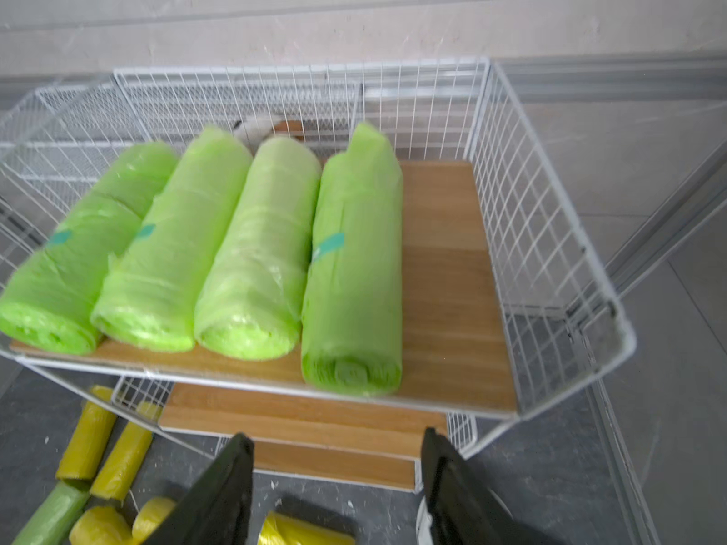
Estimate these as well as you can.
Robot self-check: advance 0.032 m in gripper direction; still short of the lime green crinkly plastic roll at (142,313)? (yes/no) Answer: yes
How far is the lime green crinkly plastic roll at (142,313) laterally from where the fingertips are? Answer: left 3.8 in
